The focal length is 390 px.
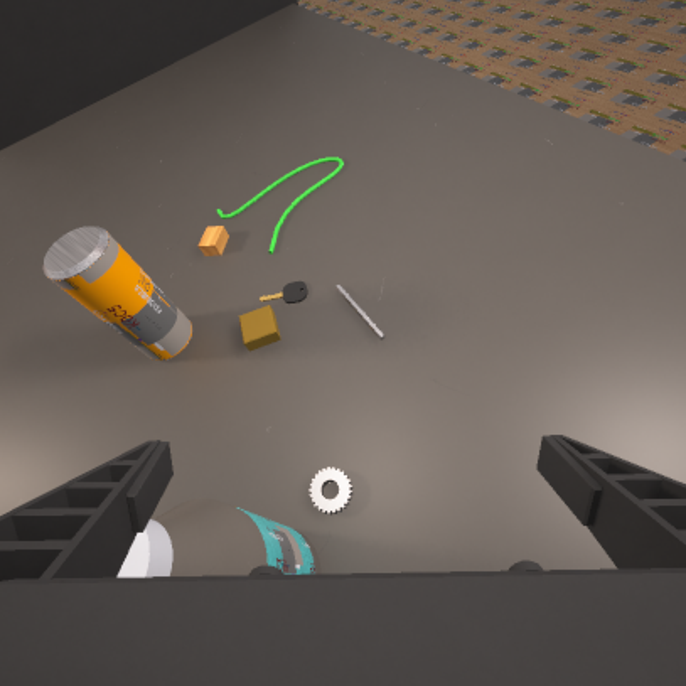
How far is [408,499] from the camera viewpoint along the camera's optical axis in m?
0.272

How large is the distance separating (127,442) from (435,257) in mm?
329

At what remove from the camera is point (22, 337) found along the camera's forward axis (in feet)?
1.401

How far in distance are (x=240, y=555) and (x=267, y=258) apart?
0.318 metres

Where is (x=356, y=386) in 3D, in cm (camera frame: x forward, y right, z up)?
(32.0, 1.1, -3.5)

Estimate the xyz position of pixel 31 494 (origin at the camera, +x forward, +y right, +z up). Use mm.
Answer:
(325, -269, -130)

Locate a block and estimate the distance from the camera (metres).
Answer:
[260, 327], 0.349 metres

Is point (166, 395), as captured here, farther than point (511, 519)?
Yes

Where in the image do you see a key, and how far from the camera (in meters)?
[290,294], 0.380 meters

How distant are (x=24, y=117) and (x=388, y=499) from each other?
97.0 cm

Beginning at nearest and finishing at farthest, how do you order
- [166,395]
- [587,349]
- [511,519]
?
[511,519], [587,349], [166,395]

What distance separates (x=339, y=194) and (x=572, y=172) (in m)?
0.242

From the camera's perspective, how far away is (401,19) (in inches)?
85.80

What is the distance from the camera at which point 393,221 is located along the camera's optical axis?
0.408 metres

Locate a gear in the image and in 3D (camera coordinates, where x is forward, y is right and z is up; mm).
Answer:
[341,496], at (273, -2, -105)

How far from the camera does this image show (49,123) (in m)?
0.734

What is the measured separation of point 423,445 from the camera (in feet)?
0.945

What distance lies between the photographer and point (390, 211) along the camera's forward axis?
417mm

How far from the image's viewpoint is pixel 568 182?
38.9 cm

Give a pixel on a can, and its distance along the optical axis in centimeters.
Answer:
(117, 292), 28.7 centimeters

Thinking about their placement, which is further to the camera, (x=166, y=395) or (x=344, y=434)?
(x=166, y=395)
